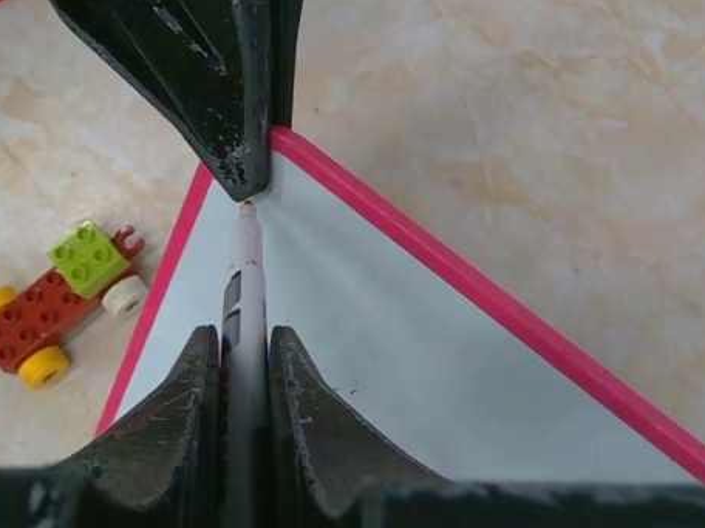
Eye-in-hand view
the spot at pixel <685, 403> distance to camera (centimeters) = 40
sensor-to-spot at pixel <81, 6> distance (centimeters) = 17
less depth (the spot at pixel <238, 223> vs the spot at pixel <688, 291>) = spot at pixel <238, 223>
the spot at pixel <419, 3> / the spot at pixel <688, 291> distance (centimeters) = 25
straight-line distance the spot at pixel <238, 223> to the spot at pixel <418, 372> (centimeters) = 7
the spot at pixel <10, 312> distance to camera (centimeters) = 37
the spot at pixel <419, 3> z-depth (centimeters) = 45
